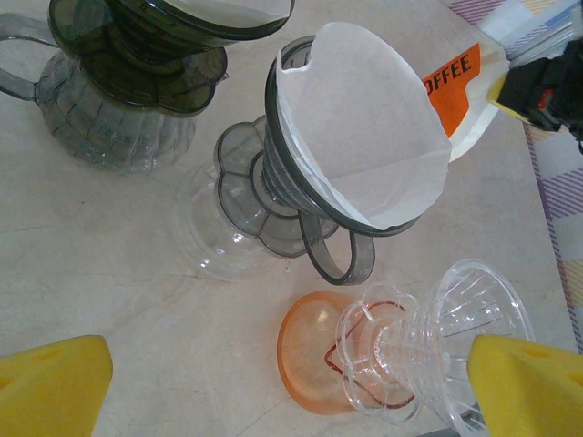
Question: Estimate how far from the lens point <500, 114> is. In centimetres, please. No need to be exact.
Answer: 69 centimeters.

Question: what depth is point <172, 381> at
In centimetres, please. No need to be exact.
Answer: 26 centimeters.

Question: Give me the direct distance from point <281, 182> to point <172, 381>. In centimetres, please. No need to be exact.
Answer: 18 centimeters.

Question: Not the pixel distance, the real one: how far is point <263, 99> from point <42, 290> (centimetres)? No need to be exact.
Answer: 26 centimeters.

